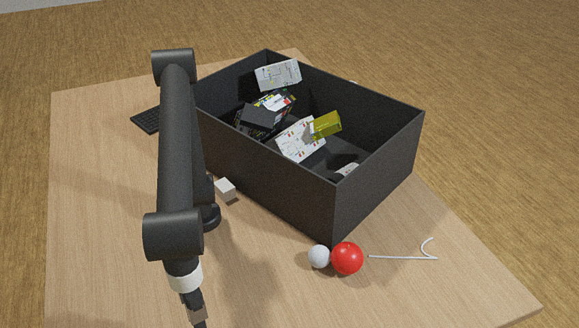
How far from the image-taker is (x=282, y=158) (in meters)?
1.039

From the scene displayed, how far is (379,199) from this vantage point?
47.35 inches

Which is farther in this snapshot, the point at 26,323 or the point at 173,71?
the point at 26,323

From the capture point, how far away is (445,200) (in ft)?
8.082

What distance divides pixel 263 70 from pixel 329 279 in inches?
26.64

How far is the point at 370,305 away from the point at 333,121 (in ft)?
1.732

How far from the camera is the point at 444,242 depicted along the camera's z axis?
3.656 ft

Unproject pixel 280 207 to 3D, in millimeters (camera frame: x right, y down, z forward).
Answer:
(-23, 114, 1153)

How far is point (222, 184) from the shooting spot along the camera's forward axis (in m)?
1.229

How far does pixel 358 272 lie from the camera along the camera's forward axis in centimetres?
104.6

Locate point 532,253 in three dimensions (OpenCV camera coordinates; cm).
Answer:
(120.5, 44.6, 217.1)

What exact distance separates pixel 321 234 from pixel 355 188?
0.148 meters

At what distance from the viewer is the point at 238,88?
1.465m

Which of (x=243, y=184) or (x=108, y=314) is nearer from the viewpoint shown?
(x=108, y=314)

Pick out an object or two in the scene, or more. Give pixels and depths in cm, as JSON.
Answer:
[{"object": "ball", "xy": [319, 256], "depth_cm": 102.1}, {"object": "box", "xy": [278, 75], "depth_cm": 135.3}]

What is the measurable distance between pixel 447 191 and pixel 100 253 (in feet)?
6.514

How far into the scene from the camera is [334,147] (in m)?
1.417

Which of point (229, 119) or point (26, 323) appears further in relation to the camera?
point (26, 323)
